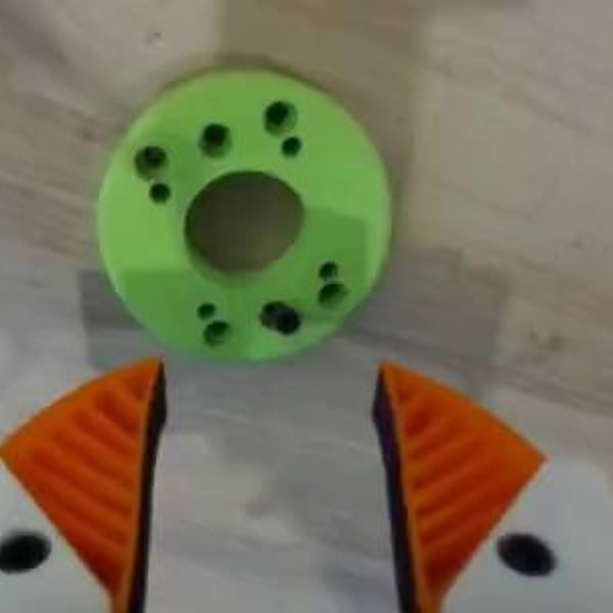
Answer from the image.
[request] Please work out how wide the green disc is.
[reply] I'd say 3.5 in.
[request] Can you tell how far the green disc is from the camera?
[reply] The camera is 8.3 in from the green disc.
